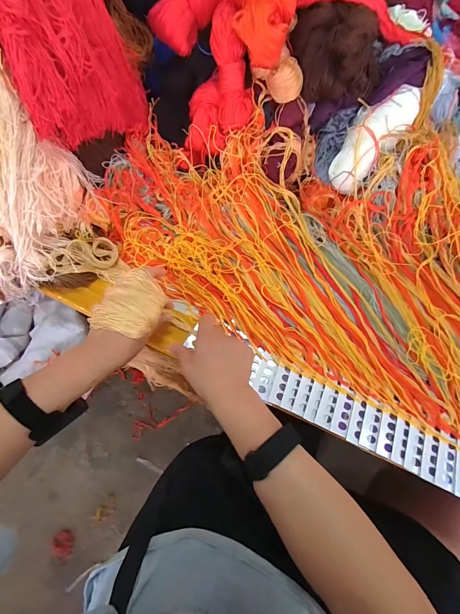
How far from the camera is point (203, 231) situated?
0.510 meters

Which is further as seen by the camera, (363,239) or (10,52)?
(363,239)

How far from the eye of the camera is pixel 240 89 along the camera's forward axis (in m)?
0.450

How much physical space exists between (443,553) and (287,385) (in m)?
0.350

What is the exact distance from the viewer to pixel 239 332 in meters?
0.455

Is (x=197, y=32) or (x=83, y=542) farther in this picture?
(x=83, y=542)

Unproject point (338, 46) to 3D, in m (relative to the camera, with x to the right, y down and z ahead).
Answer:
(0.143, -0.343, 0.394)

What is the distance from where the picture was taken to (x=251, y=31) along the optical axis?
378 millimetres

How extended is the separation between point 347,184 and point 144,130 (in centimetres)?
35.5

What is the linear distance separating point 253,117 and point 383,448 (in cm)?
50.9

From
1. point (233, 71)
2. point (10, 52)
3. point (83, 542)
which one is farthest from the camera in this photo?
point (83, 542)

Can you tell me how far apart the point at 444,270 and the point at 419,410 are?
211mm

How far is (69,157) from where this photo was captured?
45.0 cm

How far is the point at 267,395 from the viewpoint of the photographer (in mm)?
408

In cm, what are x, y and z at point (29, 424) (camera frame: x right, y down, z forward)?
(-21.4, 12.5, 32.2)

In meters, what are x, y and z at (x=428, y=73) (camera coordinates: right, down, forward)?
(0.270, -0.317, 0.406)

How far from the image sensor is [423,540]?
0.464 meters

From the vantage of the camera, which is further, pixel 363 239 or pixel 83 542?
pixel 83 542

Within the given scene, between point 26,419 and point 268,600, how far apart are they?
317 millimetres

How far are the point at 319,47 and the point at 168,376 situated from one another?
1.787 feet

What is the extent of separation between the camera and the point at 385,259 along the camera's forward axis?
48.0 centimetres

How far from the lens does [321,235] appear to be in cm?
49.5

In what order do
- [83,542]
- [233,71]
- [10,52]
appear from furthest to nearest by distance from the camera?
[83,542]
[233,71]
[10,52]
